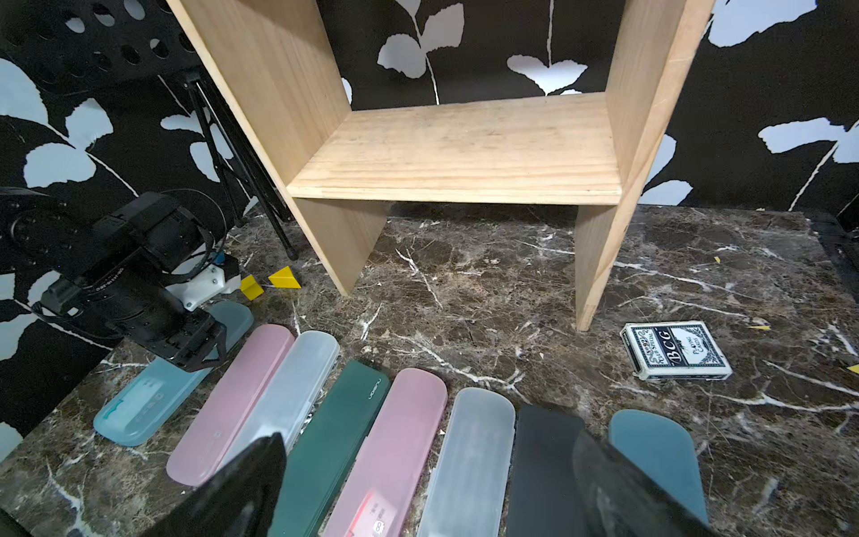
To face the black case at column 541, row 465 head-on, the hand should translate 119 mm right and 215 mm down.
In the gripper's forward direction, the gap from the tips to the black case at column 541, row 465 measures 136 mm.
The card box at column 676, row 350 lies ahead of the gripper tips, along the gripper axis, by 228 mm.
With respect to the fingers, the card box at column 676, row 350 is located on the right.
